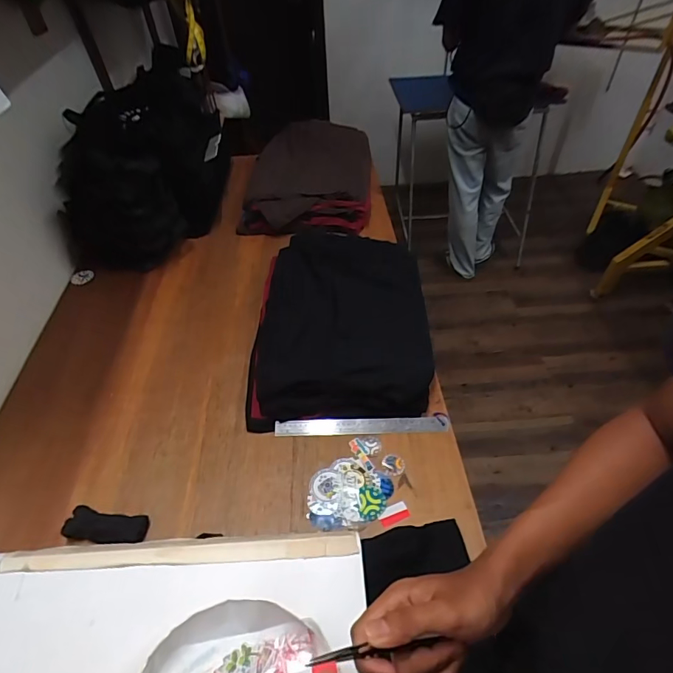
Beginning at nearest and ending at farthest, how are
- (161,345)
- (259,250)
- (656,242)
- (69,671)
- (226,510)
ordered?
(69,671) < (226,510) < (161,345) < (259,250) < (656,242)

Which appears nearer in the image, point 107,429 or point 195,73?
point 107,429

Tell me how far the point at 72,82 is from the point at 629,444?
1.535m

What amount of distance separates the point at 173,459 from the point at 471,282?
6.083 ft

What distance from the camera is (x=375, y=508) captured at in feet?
2.350

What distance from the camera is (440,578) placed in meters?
0.356

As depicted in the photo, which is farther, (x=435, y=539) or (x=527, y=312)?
(x=527, y=312)

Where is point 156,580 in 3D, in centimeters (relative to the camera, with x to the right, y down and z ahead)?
(-21.0, 28.4, 50.2)

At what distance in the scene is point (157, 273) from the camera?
1181 mm

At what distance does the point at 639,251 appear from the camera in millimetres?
2065

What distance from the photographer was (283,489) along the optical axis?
74.6 cm

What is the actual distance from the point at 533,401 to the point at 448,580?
1.619 metres

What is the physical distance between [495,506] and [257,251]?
3.825ft

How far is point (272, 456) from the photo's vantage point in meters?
0.787

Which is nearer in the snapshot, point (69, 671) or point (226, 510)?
point (69, 671)

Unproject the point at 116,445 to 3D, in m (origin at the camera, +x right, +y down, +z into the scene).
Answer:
(-0.415, 0.205, 0.811)

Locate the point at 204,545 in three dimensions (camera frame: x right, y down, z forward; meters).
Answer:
(-0.163, 0.257, 0.530)

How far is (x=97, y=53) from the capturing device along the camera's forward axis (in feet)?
4.364

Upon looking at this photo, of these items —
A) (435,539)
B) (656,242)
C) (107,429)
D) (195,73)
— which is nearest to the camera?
(435,539)

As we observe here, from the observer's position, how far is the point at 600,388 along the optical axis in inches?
72.06

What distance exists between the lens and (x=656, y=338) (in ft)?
6.472

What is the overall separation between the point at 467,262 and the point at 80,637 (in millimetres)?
2208

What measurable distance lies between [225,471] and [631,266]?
2186 millimetres
